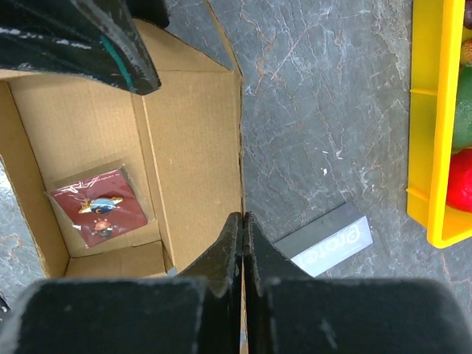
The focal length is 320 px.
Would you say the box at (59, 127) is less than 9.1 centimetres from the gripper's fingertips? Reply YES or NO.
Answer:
NO
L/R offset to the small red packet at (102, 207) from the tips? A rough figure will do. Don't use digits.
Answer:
Thirteen centimetres to the left
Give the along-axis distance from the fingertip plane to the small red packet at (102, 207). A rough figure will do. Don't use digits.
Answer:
Eight centimetres
